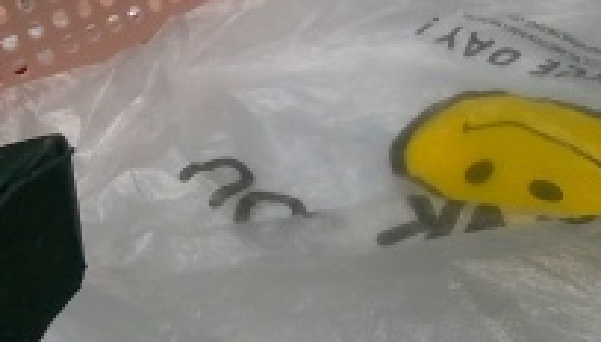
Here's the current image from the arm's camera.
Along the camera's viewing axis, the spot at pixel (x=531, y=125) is 25.4 centimetres out.
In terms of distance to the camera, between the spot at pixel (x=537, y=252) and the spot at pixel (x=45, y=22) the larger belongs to the spot at pixel (x=45, y=22).
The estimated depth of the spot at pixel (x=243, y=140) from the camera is 28.5 centimetres.
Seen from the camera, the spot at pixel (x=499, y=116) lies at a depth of 26.3 centimetres.
